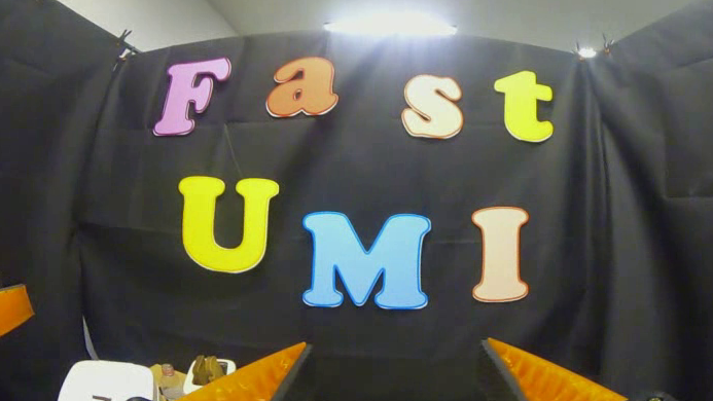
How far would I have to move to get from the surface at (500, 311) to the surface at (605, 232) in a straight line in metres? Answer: Close to 0.43 meters.
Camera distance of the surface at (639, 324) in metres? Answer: I'd say 0.62 meters.
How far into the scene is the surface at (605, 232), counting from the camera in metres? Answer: Looks like 0.80 meters.
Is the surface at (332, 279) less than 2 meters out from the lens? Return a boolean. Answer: true
